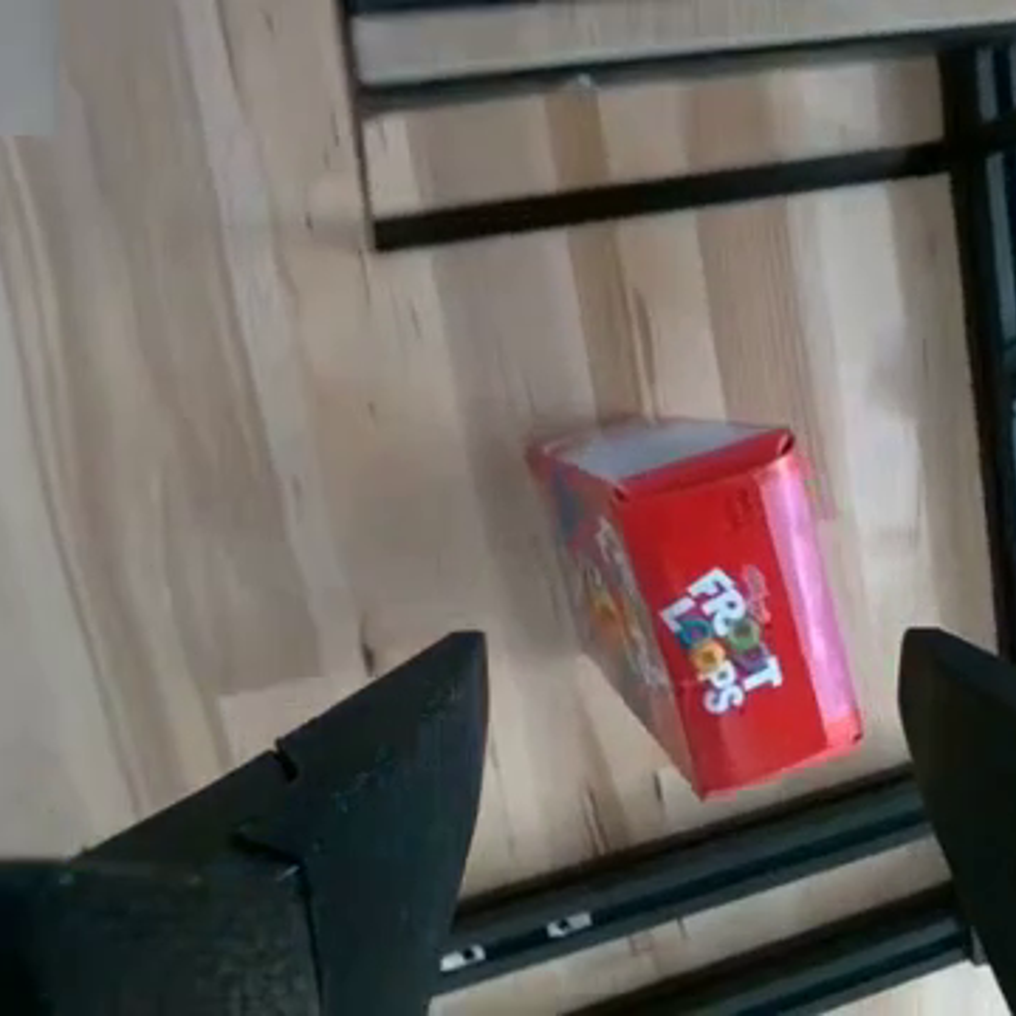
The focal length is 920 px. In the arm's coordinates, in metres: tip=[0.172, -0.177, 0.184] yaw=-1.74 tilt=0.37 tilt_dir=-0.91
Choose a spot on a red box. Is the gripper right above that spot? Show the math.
Red box: pixel (678, 495)
Where the gripper would land: (497, 515)
Offset right in the image ≈ 0.021 m
Offset up in the image ≈ 0.015 m
Image right, in the arm's axes = (cos(yaw), sin(yaw)) = (cos(-1.74), sin(-1.74)) = (-0.168, -0.986)
Image up, in the arm's axes = (-sin(yaw), cos(yaw)) = (0.986, -0.168)
Move = offset right · image right + offset up · image up = 0.021 · (-0.168, -0.986) + 0.015 · (0.986, -0.168) = (0.011, -0.023) m
Target = tip + move = (0.172, -0.177) + (0.011, -0.023) = (0.183, -0.200) m
Distance to move = √(0.011² + (-0.023)²) = 0.025 m
Lined up (within 0.02 m)? 0.025 ≥ 0.02, so no
